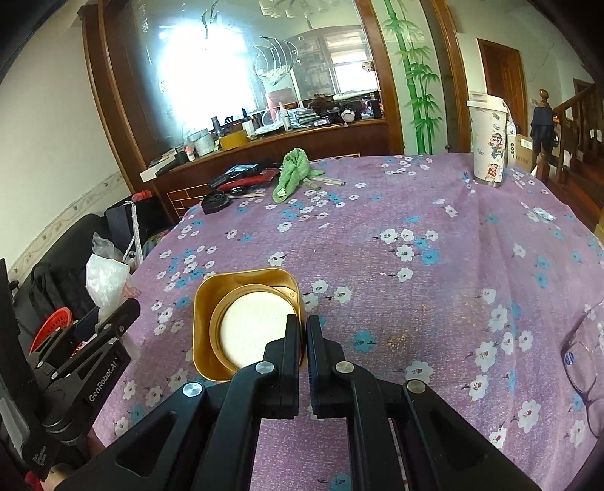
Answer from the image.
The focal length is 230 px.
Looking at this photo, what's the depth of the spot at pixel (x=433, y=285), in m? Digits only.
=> 0.210
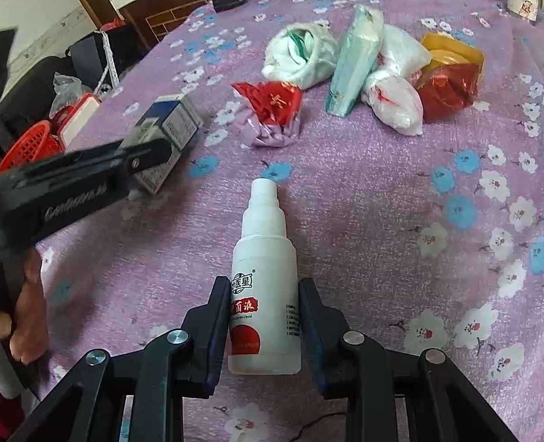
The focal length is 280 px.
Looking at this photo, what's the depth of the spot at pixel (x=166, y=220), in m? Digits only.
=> 0.186
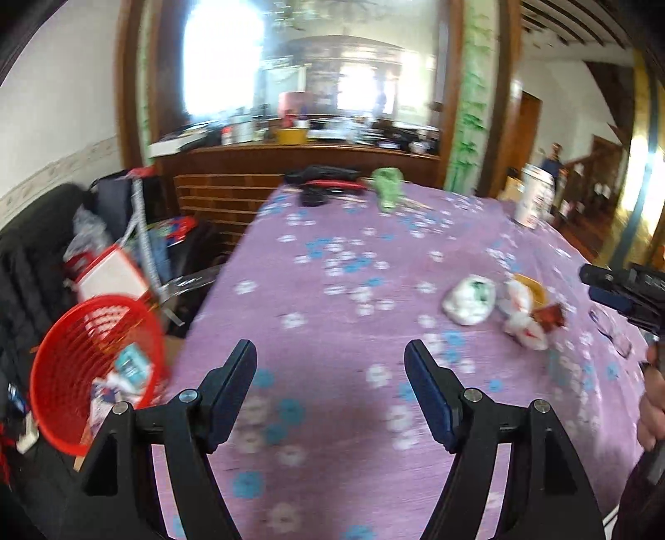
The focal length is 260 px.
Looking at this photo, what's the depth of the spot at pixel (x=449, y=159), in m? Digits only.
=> 0.819
